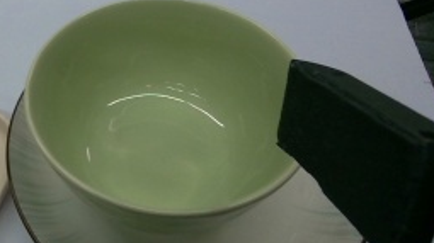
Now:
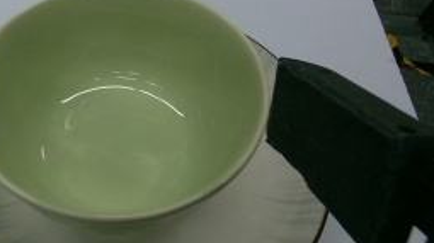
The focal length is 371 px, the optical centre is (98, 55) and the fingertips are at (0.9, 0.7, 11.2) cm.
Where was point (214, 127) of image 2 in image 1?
[256, 137]
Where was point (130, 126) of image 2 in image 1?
[171, 133]
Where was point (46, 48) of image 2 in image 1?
[94, 55]
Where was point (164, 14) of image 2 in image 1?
[208, 28]
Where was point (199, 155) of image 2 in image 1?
[242, 164]
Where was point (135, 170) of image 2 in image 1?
[177, 176]
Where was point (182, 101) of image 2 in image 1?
[223, 112]
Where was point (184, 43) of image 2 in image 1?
[227, 56]
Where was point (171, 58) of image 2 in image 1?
[213, 70]
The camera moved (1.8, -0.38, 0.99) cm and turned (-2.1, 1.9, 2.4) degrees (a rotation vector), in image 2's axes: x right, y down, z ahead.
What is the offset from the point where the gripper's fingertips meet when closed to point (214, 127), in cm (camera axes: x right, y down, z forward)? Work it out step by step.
Same point in image 1: (256, 137)
Lens distortion: small
Corrected for the turn = (256, 137) rotated by (2.1, -1.9, -2.4) degrees = (244, 116)
Disparity in x = 244 - 214 = 30 px
Pixels from centre = 244 - 98 = 146 px
Depth = (focal length * move right - pixels from centre * move ahead) / disparity = (371 * 1.8 - 146 * 0.99) / 30 = (667.8 - 144.54) / 30 = 523.26 / 30 = 17.4 cm
Right of the camera = (x - centre x) * depth / focal length = (214 - 98) * 17.4 / 371 = 5.4 cm
Down from the camera = (y - centre y) * depth / focal length = (127 - 55) * 17.4 / 371 = 3.4 cm
Offset = (right, down, depth) - fingertips = (5.4, 3.4, 17.4) - (0.9, 0.7, 11.2) = (4.5, 2.7, 6.2) cm
Would closing now pinch that exact spot? no
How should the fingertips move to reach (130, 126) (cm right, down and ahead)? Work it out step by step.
Same point in image 1: (171, 133)
Lens distortion: small
Corrected for the turn = (171, 133) rotated by (2.1, -1.9, -2.4) degrees = (161, 116)
Disparity in x = 161 - 130 = 31 px
Pixels from centre = 161 - 98 = 63 px
Depth = (focal length * move right - pixels from centre * move ahead) / disparity = (371 * 1.8 - 63 * 0.99) / 31 = (667.8 - 62.37) / 31 = 605.43 / 31 = 19.5 cm
Right of the camera = (x - centre x) * depth / focal length = (130 - 98) * 19.5 / 371 = 1.7 cm
Down from the camera = (y - centre y) * depth / focal length = (126 - 55) * 19.5 / 371 = 3.7 cm
Offset = (right, down, depth) - fingertips = (1.7, 3.7, 19.5) - (0.9, 0.7, 11.2) = (0.8, 3.0, 8.3) cm
Would closing now pinch that exact spot? no
